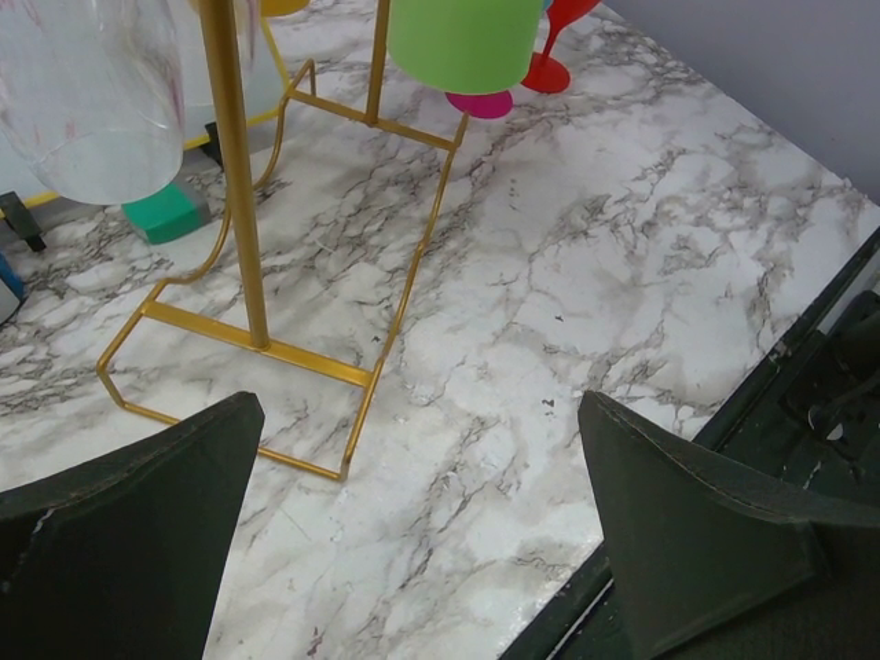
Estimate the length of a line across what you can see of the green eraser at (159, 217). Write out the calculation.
True span ≈ 5.3 cm
Edges: (135, 228), (203, 198)
Apparent span = √((203 - 135)² + (228 - 198)²) = 74 px
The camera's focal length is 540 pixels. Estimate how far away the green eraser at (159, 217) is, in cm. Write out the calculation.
Distance = focal length × true span / apparent span = 540 × 5.3 / 74 = 38.7 cm
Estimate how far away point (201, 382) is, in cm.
36.1
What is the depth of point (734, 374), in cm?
45.5
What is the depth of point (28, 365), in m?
0.344
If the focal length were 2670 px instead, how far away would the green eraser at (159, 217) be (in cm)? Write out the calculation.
Distance = focal length × true span / apparent span = 2670 × 5.3 / 74 = 191.2 cm
